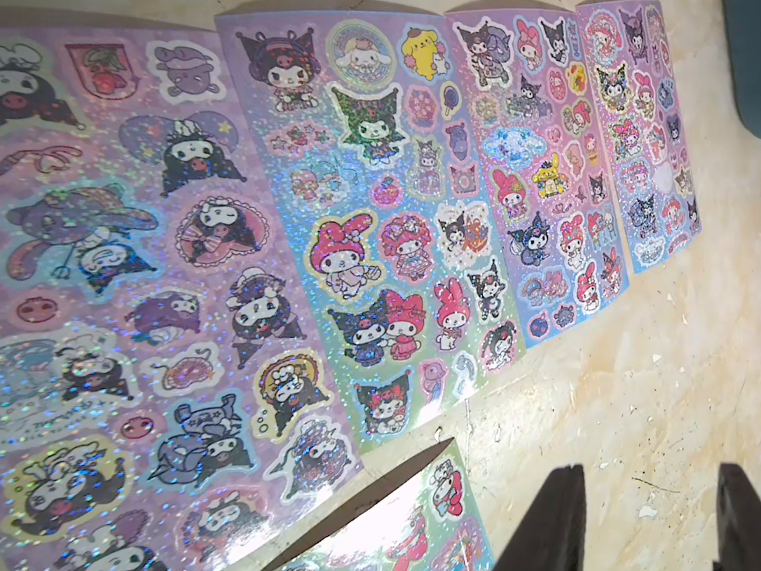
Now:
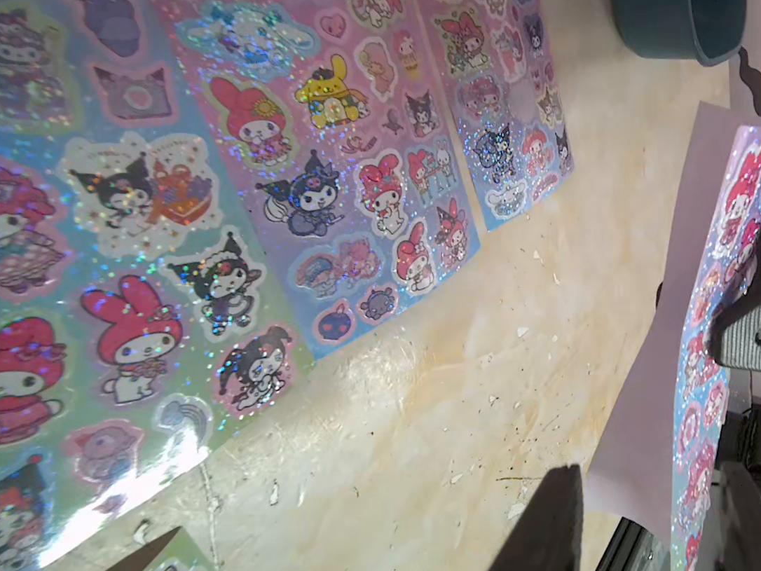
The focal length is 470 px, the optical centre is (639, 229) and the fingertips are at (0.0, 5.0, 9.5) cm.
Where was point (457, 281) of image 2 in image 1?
[613, 308]
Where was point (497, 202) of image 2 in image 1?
[642, 253]
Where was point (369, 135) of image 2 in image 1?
[567, 202]
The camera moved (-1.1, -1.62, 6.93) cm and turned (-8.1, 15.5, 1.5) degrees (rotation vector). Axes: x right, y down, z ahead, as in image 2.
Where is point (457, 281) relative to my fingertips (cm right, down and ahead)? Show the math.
In image 1: (613, 308)
Lens distortion: small
With the camera's turn undone = (613, 308) rotated by (8.1, -15.5, -1.5) degrees = (483, 245)
Disparity in y = 245 − 281 = -36 px
Pixels from centre = 245 − 229 = 16 px
Depth = (focal length × move down − pixels from centre × move ahead) ÷ disparity = (470 × (-1.62) − 16 × 6.93) ÷ (-36) = (-761.4 − 110.88) ÷ (-36) = -872.28 ÷ (-36) = 24.2 cm
Right of the camera ≈ -9.4 cm
Down from the camera ≈ 2.5 cm
From the fingertips = (right, down, depth) − fingertips = (-9.4, 2.5, 24.2) − (0.0, 5.0, 9.5) = (-9.4, -2.5, 14.7) cm
If I closed now, would that point be between the fingertips? no
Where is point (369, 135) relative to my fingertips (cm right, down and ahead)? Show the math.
In image 1: (567, 202)
Lens distortion: small
With the camera's turn undone = (567, 202) rotated by (8.1, -15.5, -1.5) degrees = (423, 133)
Disparity in x = 423 − 369 = 54 px
Pixels from centre = 423 − 639 = -216 px
Depth = (focal length × move right − pixels from centre × move ahead) ÷ disparity = (470 × (-1.1) − (-216) × 6.93) ÷ 54 = (-517 − (-1496.88)) ÷ 54 = 979.88 ÷ 54 = 18.1 cm
Right of the camera ≈ -10.4 cm
Down from the camera ≈ -3.4 cm
From the fingertips = (right, down, depth) − fingertips = (-10.4, -3.4, 18.1) − (0.0, 5.0, 9.5) = (-10.4, -8.4, 8.6) cm
If I closed now, would that point be between the fingertips? no
